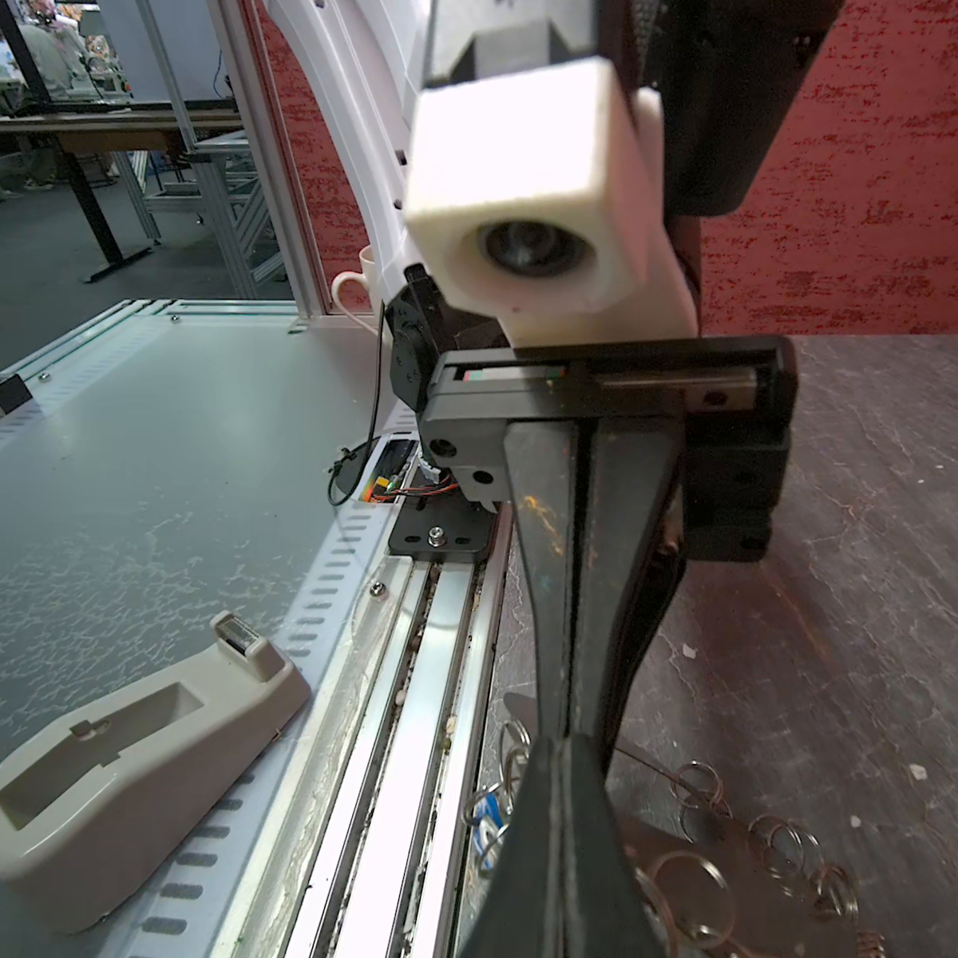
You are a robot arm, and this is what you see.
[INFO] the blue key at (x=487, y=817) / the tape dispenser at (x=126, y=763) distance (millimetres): 151
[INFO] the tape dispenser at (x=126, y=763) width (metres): 0.070
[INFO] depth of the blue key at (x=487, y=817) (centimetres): 24.9
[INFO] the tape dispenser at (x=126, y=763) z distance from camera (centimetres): 21.8
